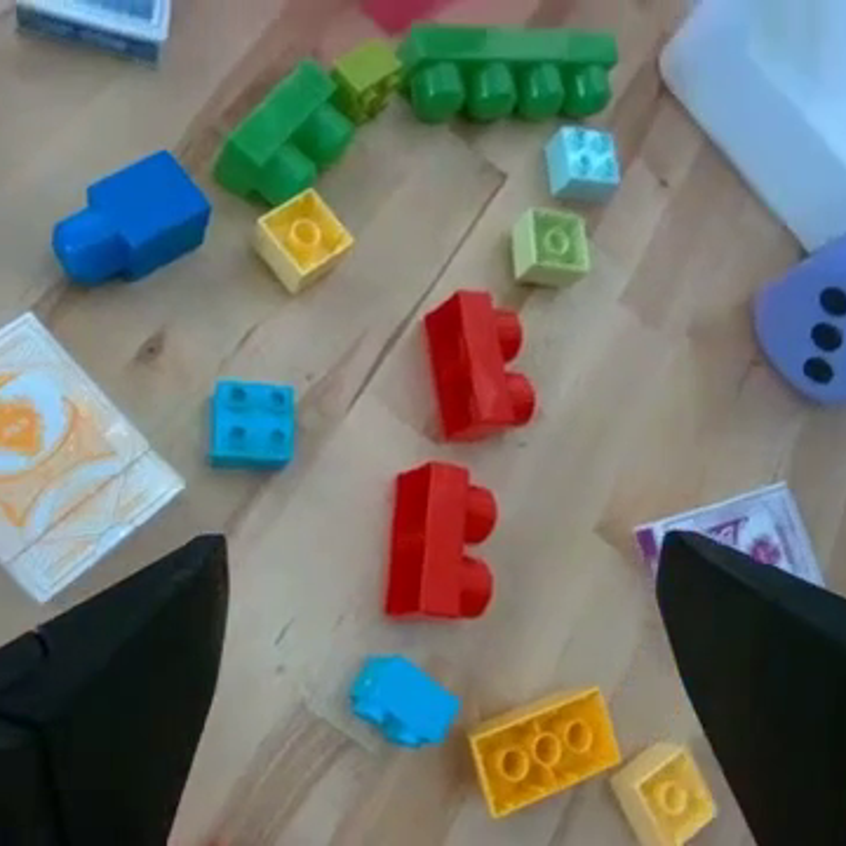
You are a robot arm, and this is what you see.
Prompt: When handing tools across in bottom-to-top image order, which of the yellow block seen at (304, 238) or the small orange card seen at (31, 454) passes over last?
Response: the yellow block

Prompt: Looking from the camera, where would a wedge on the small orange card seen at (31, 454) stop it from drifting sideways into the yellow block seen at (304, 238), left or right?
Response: right

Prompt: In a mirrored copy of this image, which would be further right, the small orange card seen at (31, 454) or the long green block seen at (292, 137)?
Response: the small orange card

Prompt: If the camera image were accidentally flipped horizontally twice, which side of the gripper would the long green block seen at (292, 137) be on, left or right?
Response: left

